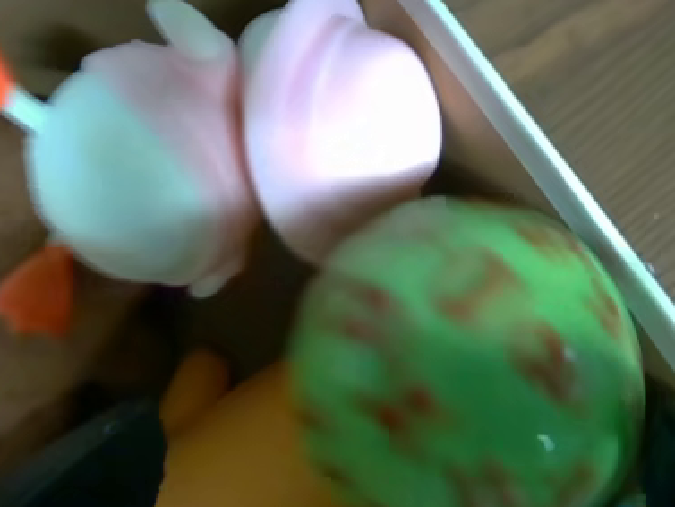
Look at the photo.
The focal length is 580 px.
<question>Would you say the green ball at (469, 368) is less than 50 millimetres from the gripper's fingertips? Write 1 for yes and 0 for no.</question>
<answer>1</answer>
